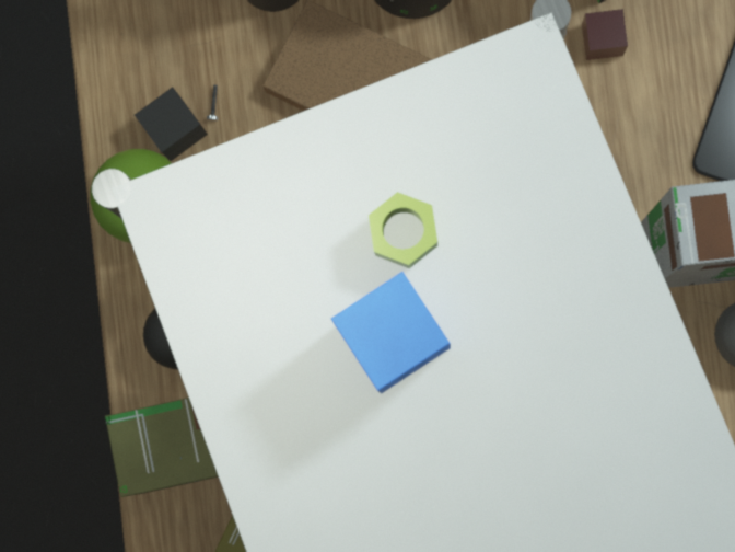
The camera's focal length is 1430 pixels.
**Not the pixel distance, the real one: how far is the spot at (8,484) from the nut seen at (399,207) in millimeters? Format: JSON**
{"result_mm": 1435}

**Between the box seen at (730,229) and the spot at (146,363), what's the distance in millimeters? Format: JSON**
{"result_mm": 482}

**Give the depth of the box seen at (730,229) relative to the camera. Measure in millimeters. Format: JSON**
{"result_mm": 1005}

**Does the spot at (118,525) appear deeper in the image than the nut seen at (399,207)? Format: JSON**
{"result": true}

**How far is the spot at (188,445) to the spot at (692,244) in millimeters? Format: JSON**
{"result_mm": 405}

